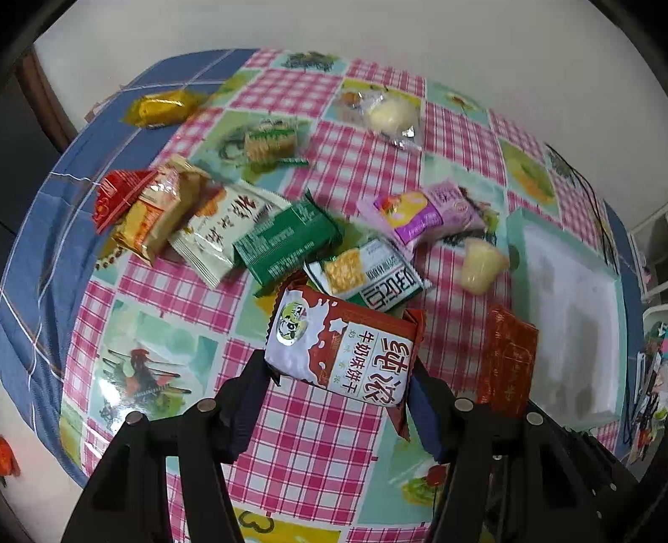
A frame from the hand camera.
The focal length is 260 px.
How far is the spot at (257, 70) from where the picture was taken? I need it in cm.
Close to 30.6 cm.
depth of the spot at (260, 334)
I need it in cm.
Depth: 17.9 cm.
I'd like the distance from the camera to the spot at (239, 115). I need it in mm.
260 mm from the camera.
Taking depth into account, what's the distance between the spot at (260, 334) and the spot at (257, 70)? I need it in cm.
roughly 39.4 cm
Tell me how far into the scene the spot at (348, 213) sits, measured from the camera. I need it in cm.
The camera is 22.5 cm from the spot at (348, 213).
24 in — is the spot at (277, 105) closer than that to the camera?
yep
